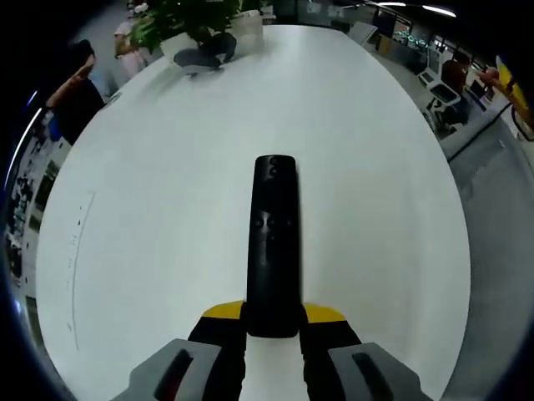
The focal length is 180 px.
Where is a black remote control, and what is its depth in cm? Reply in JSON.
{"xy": [273, 307], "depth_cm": 10.6}
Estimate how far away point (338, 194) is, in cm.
16.0
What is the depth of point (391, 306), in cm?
11.9
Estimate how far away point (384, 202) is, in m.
0.156
